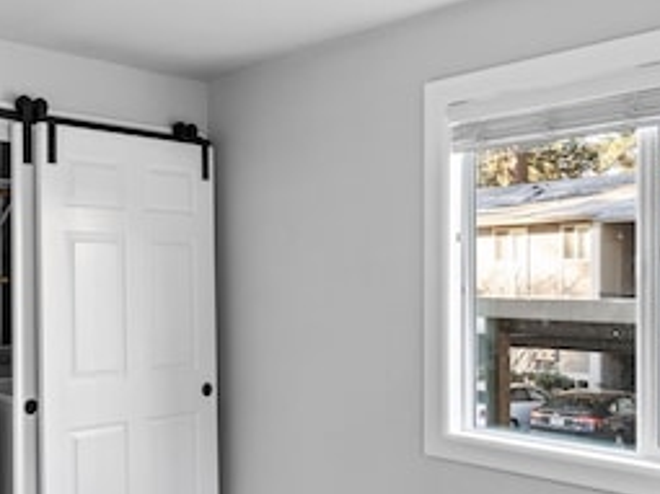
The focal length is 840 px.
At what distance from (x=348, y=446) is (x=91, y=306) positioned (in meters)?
1.17

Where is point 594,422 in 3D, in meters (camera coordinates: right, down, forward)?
(0.82, 0.57, 2.92)

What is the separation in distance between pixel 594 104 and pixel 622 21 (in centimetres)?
26

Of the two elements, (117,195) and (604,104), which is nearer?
(604,104)

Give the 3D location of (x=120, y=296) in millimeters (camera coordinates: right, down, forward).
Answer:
(-877, 206, 3407)

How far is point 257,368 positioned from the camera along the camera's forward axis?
3735 millimetres

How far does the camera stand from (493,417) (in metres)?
3.16

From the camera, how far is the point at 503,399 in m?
3.14

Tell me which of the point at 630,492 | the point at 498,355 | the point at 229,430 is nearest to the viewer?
the point at 630,492

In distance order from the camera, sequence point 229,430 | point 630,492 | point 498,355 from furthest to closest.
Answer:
point 229,430, point 498,355, point 630,492

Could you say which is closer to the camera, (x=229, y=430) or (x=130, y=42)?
(x=130, y=42)

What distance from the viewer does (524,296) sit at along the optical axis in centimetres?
311

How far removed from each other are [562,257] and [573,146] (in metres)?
0.37

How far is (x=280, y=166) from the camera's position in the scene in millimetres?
3633

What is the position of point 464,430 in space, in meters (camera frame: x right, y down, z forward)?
(0.45, 0.65, 3.11)

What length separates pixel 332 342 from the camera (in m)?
3.43

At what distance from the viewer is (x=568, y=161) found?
301cm

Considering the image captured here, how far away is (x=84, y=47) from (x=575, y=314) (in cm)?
208

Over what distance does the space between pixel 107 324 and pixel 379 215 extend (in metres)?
1.17

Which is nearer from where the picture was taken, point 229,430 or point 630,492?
point 630,492

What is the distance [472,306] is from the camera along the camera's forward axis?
10.5 ft

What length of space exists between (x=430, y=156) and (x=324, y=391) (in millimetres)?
1033

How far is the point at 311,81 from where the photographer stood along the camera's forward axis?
3523 mm
